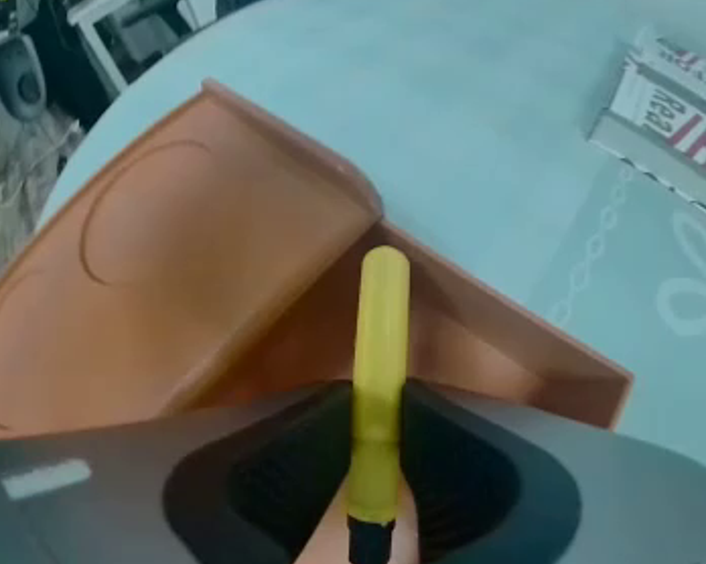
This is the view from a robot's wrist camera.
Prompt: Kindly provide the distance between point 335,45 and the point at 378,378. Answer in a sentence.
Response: Measured in 3D, the distance from point 335,45 to the point at 378,378 is 35 cm.

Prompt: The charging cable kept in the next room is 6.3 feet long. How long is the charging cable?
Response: The charging cable is 6.3 feet long.

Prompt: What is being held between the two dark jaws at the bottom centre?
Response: A yellow stick-like object with a black end

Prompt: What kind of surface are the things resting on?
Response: They are on a pale blue-green tabletop with a curved edge and some light patterning.

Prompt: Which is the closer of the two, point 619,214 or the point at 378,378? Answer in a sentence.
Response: Depth-wise, of point 619,214 and the point at 378,378, the nearer is the point at 378,378.

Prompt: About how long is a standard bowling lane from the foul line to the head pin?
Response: It is 60 feet, or about 18.3 metres, from the foul line to the head pin.

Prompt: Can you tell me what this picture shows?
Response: A gripper holds a yellow object with a black end over a partly open orange-brown container on a pale blue-green table, with a printed white and red package off to the right.

